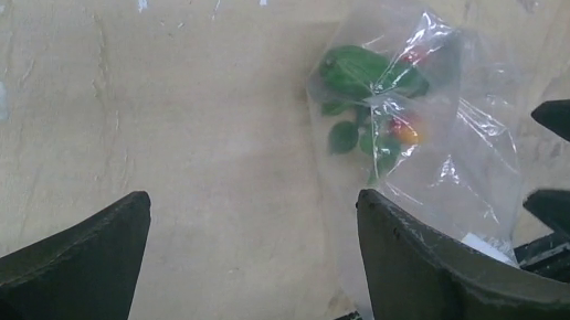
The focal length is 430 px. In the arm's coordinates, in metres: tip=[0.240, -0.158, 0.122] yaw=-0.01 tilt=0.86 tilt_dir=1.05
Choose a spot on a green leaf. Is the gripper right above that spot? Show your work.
Green leaf: at (342, 137)
Spot straight below the gripper: (164, 153)
Offset right in the image ≈ 0.126 m
Offset up in the image ≈ 0.001 m
Image right, in the arm's axes = (cos(yaw), sin(yaw)) = (cos(-0.01), sin(-0.01)) = (1.000, -0.010)
Image up, in the arm's axes = (-sin(yaw), cos(yaw)) = (0.010, 1.000)
Move = offset right × image right + offset up × image up = 0.126 × (1.000, -0.010) + 0.001 × (0.010, 1.000) = (0.126, 0.000) m
New position = tip + move = (0.240, -0.158) + (0.126, 0.000) = (0.366, -0.158) m
Distance to move = √(0.126² + 0.000²) = 0.126 m
Lined up (within 0.02 m)? 0.126 ≥ 0.02, so no
